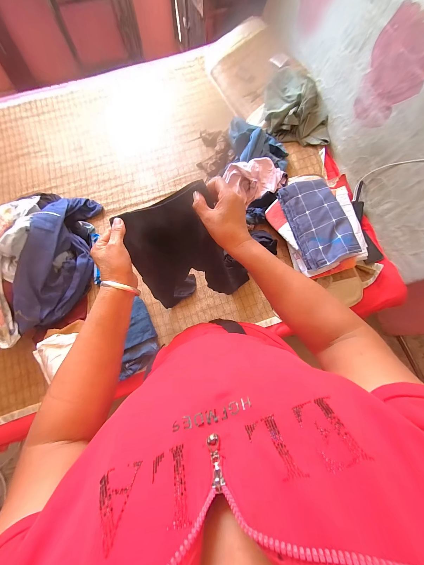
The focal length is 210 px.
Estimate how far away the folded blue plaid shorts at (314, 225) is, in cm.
84.0
